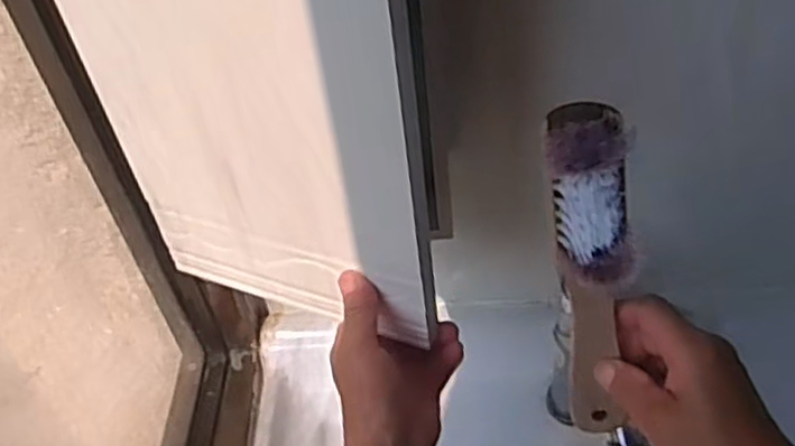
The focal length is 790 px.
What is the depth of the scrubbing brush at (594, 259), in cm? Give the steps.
Opposite edges: (598, 101), (614, 445)
True span parallel to the image plane ≈ 18.9 cm
Span in the image = √((614 − 598)² + (445 − 101)²) = 344 px
Depth = focal length × true span / span in the image = 790 × 18.9 / 344 = 43.4 cm
